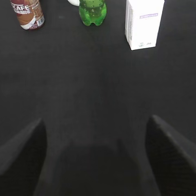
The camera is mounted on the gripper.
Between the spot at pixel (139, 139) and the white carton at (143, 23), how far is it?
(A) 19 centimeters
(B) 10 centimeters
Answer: A
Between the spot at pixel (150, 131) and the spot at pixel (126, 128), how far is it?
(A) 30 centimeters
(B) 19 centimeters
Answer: B
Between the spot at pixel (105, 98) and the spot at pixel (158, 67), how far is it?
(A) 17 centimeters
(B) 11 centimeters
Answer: B
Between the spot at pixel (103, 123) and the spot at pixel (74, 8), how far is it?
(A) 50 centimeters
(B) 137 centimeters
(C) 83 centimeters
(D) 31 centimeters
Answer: D
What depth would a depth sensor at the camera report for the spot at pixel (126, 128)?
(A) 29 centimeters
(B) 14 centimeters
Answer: A
